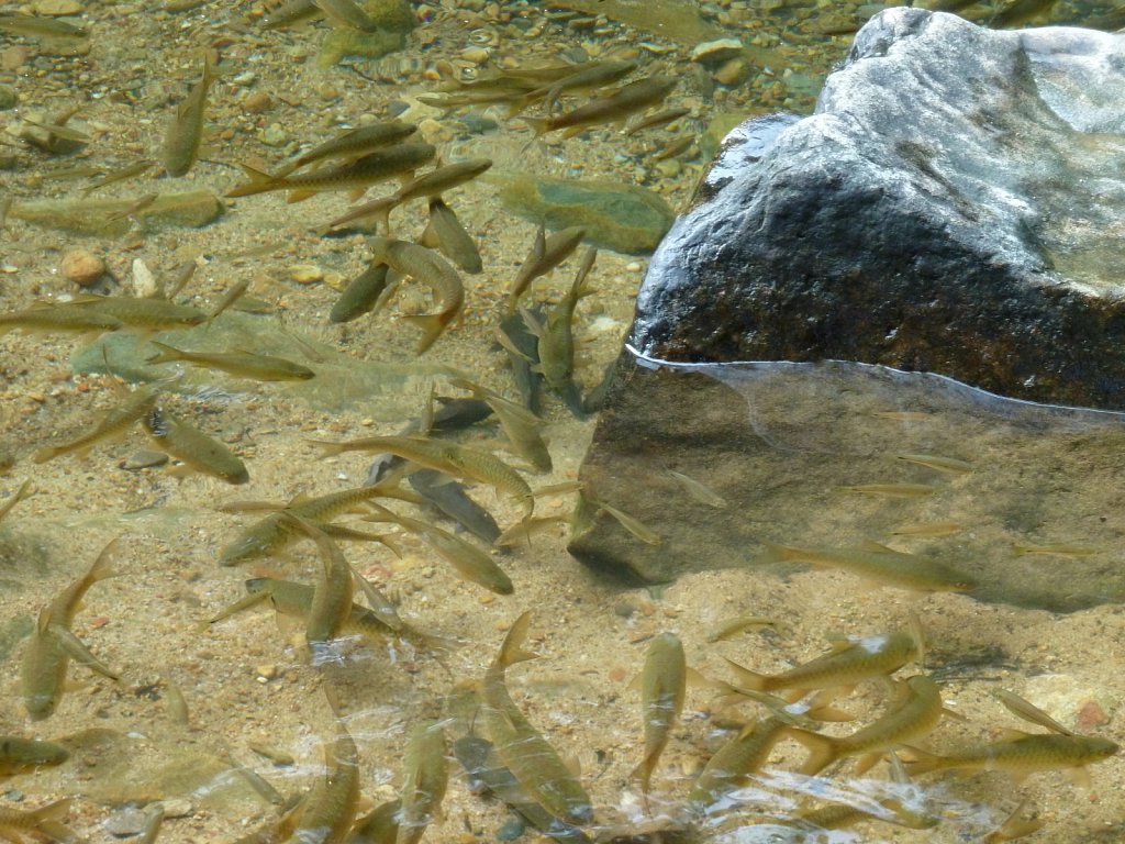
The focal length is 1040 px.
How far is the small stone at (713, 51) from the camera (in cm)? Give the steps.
Edges: (690, 57), (743, 46)
True size ≈ 40.9 cm
Size in the image = √((743 - 690)² + (57 - 46)²) = 54 px
Distance from the camera = focal length × true size / size in the image = 1040 × 40.9 / 54 = 787.7 cm
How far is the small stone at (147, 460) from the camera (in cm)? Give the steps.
Edges: (119, 466), (169, 457)
True size ≈ 20.8 cm
Size in the image = √((169 - 119)² + (466 - 457)²) = 51 px
Distance from the camera = focal length × true size / size in the image = 1040 × 20.8 / 51 = 424.2 cm
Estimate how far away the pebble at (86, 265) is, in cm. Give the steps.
Edges: (60, 267), (107, 267)
True size ≈ 24.7 cm
Size in the image = 107 - 60 = 47 px
Distance from the camera = focal length × true size / size in the image = 1040 × 24.7 / 47 = 546.6 cm
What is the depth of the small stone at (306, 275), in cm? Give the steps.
Edges: (288, 274), (324, 274)
True size ≈ 19.5 cm
Size in the image = 324 - 288 = 36 px
Distance from the camera = focal length × true size / size in the image = 1040 × 19.5 / 36 = 563.3 cm
